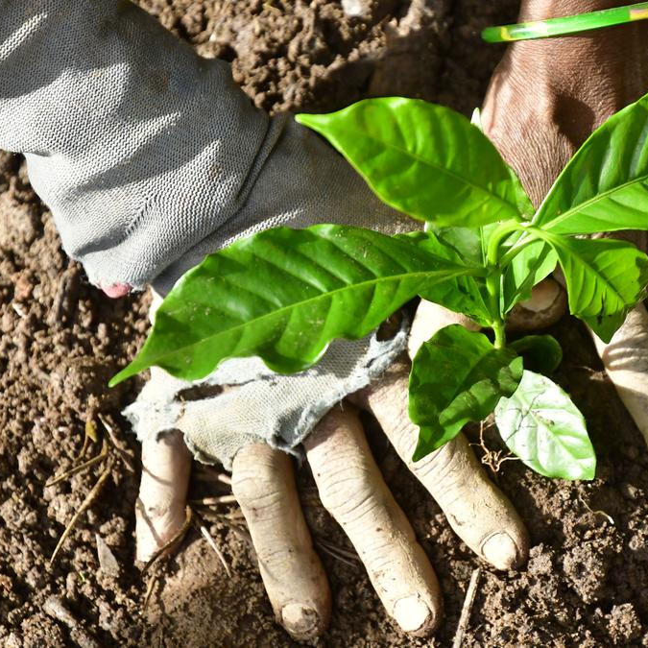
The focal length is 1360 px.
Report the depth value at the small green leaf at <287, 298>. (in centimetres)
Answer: 44.5
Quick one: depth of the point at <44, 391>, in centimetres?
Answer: 62.7
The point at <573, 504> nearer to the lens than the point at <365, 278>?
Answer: No
